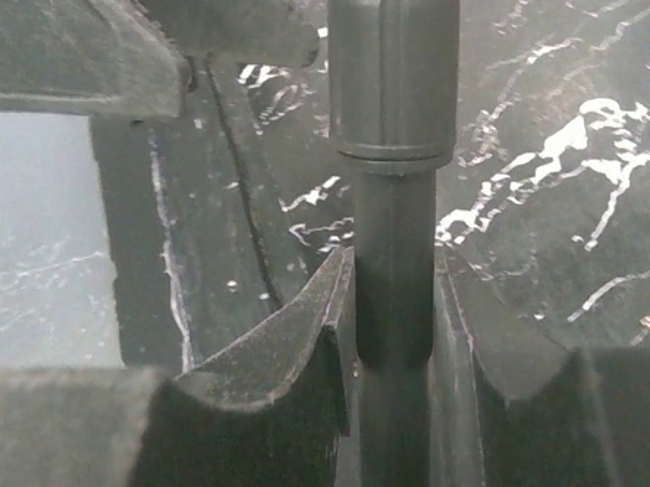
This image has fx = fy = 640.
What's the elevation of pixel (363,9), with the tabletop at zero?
approx. 10.1 inches
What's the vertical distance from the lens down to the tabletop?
approx. 13.0 inches
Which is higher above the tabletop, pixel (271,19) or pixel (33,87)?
pixel (33,87)
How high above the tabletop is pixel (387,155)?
approx. 9.4 inches
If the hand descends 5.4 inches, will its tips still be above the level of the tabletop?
yes
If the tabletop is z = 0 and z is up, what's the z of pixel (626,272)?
approx. 0.0 inches
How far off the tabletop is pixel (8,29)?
approx. 10.9 inches
